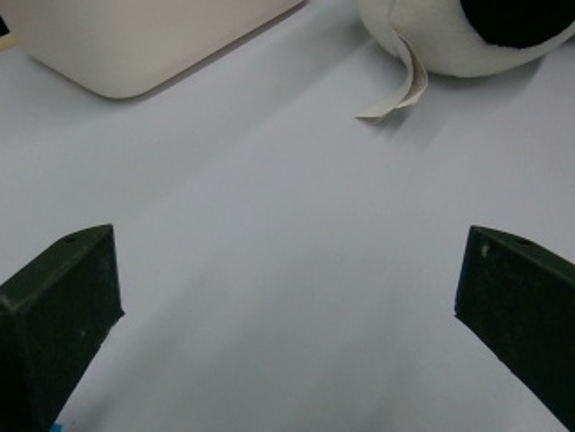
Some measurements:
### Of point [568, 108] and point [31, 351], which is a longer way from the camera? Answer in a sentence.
In this photo, of point [568, 108] and point [31, 351], the more distant one is point [568, 108].

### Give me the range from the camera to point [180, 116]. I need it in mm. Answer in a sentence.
From where the picture was taken, point [180, 116] is about 264 mm away.

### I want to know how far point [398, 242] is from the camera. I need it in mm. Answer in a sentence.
From the look of it, point [398, 242] is 193 mm from the camera.

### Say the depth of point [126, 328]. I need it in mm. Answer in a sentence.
Measured from the camera, point [126, 328] is 164 mm away.

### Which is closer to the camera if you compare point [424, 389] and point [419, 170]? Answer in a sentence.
The nearer to the camera, of point [424, 389] and point [419, 170], is point [424, 389].

